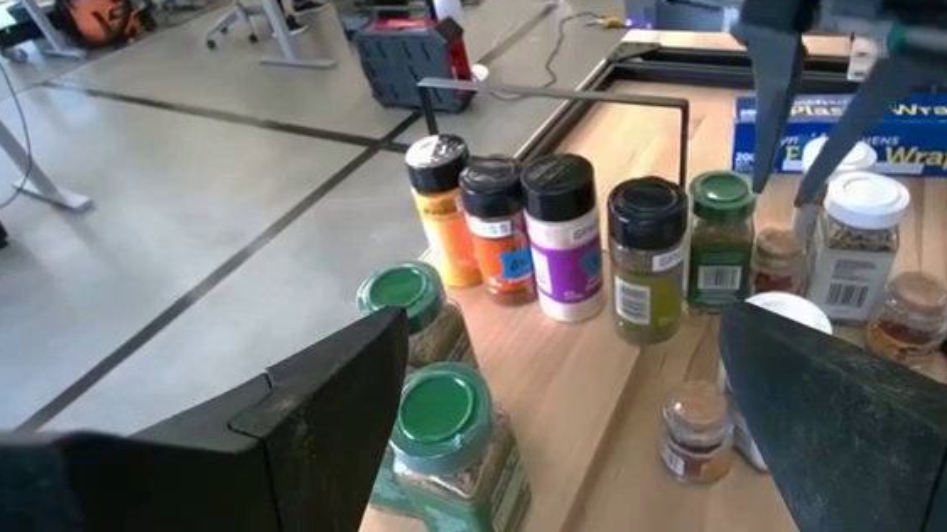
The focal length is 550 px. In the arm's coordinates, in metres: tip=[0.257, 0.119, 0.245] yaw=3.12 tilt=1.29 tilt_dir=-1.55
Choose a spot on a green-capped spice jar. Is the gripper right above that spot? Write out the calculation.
Green-capped spice jar: pixel (458, 466)
Where the gripper would land: below the image
Error right in the image ≈ -0.050 m
Error up in the image ≈ 0.040 m
Image right, in the arm's axes = (cos(yaw), sin(yaw)) = (cos(3.12), sin(3.12)) = (-1.000, 0.022)
Image up, in the arm's axes = (-sin(yaw), cos(yaw)) = (-0.022, -1.000)
Move = error right · image right + error up · image up = -0.050 · (-1.000, 0.022) + 0.040 · (-0.022, -1.000) = (0.049, -0.041) m
Goal = tip + move = (0.257, 0.119) + (0.049, -0.041) = (0.306, 0.078) m
Length of the move = √(0.049² + (-0.041)²) = 0.064 m
Lined up (within 0.02 m)? 0.064 ≥ 0.02, so no
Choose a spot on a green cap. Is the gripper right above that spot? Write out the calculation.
Green cap: pixel (443, 431)
Where the gripper would land: below the image
Error right in the image ≈ -0.053 m
Error up in the image ≈ 0.048 m
Image right, in the arm's axes = (cos(yaw), sin(yaw)) = (cos(3.12), sin(3.12)) = (-1.000, 0.022)
Image up, in the arm's axes = (-sin(yaw), cos(yaw)) = (-0.022, -1.000)
Move = error right · image right + error up · image up = -0.053 · (-1.000, 0.022) + 0.048 · (-0.022, -1.000) = (0.052, -0.049) m
Goal = tip + move = (0.257, 0.119) + (0.052, -0.049) = (0.309, 0.070) m
Length of the move = √(0.052² + (-0.049)²) = 0.071 m
Lined up (within 0.02 m)? 0.071 ≥ 0.02, so no
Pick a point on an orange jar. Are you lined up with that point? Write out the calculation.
Orange jar: pixel (439, 154)
Where the gripper would land: below the image
Error right in the image ≈ -0.071 m
Error up in the image ≈ 0.252 m
Image right, in the arm's axes = (cos(yaw), sin(yaw)) = (cos(3.12), sin(3.12)) = (-1.000, 0.022)
Image up, in the arm's axes = (-sin(yaw), cos(yaw)) = (-0.022, -1.000)
Move = error right · image right + error up · image up = -0.071 · (-1.000, 0.022) + 0.252 · (-0.022, -1.000) = (0.065, -0.254) m
Goal = tip + move = (0.257, 0.119) + (0.065, -0.254) = (0.322, -0.135) m
Length of the move = √(0.065² + (-0.254)²) = 0.262 m
Lined up (within 0.02 m)? 0.262 ≥ 0.02, so no
